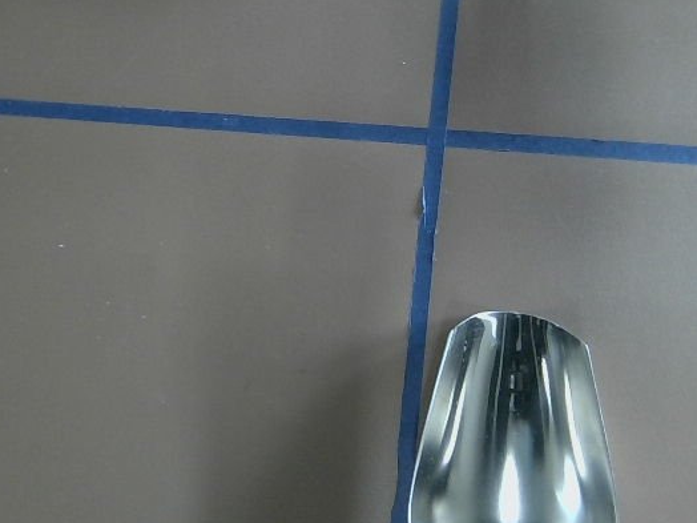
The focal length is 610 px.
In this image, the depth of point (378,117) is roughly 35.3 centimetres.
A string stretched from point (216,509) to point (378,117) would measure 24.0 centimetres.
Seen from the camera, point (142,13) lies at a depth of 37.2 centimetres.
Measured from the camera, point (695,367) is 32.7 centimetres away.
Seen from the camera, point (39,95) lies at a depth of 37.6 centimetres.
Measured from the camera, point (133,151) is 36.7 centimetres away.
